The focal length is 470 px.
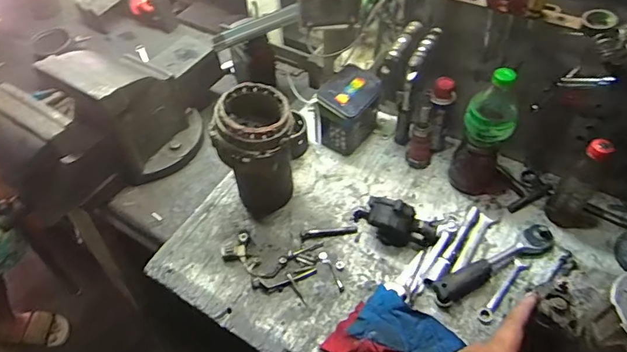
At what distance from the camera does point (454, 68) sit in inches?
35.28

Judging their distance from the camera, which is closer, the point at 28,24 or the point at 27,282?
the point at 28,24

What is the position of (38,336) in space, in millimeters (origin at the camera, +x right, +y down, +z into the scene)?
(-986, 575, 1640)

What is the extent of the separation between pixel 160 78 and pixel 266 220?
368mm

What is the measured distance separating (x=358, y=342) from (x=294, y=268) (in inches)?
6.76

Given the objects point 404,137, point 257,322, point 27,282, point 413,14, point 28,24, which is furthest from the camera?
point 27,282

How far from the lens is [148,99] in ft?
3.05

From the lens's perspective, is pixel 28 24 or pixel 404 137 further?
pixel 28 24

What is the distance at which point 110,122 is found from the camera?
0.85m

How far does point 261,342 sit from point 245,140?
1.068 feet

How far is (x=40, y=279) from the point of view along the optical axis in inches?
64.88

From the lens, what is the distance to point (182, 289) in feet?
2.71

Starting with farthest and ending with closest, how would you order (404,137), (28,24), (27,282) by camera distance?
(27,282), (28,24), (404,137)

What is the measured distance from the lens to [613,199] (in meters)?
0.92

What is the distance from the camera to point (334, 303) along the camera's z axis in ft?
2.64

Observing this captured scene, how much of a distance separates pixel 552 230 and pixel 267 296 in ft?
1.70

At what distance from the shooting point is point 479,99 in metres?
0.83

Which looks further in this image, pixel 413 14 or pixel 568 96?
pixel 413 14

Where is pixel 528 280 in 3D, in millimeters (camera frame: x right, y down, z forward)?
(354, 172, 816)

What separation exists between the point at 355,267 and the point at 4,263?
3.805 feet

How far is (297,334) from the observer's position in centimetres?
77.2

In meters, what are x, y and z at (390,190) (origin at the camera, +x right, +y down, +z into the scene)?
(0.151, 0.027, 0.953)

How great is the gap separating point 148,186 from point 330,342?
0.52 m
